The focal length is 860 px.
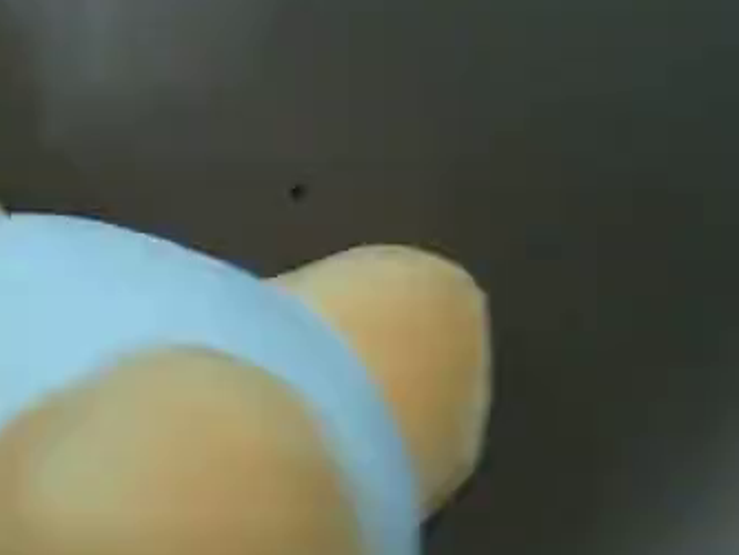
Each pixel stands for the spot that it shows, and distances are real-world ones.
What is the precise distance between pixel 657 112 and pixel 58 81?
0.142m

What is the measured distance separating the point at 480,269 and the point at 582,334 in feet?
0.109

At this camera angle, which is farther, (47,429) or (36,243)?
(36,243)

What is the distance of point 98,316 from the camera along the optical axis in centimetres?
13.8

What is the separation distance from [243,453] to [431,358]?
59mm

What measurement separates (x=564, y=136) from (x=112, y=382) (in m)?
0.135

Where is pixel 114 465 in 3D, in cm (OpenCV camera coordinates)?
(-3.5, 2.6, 11.4)

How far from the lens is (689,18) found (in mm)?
216

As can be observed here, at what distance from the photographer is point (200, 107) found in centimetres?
19.9

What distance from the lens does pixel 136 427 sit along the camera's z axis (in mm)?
117

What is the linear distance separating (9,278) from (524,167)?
0.125 metres

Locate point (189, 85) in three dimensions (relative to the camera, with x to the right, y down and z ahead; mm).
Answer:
(-41, -44, 198)

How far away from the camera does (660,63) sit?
0.713 ft

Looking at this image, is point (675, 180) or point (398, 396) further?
point (675, 180)

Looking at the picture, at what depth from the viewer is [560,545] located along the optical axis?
24.2 cm

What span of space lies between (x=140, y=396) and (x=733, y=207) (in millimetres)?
168

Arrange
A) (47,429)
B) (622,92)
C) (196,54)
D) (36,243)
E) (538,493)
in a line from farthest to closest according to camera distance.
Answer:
(538,493)
(622,92)
(196,54)
(36,243)
(47,429)

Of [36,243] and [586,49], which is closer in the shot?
[36,243]

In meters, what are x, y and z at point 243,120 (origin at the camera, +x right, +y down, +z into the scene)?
(-0.030, -0.036, 0.202)

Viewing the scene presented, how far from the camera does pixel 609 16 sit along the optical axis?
21.3cm

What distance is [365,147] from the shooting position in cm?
20.8

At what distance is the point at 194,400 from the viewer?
12.1 centimetres

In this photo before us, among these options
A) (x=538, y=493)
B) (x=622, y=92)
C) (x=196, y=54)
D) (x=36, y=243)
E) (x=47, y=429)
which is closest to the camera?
(x=47, y=429)
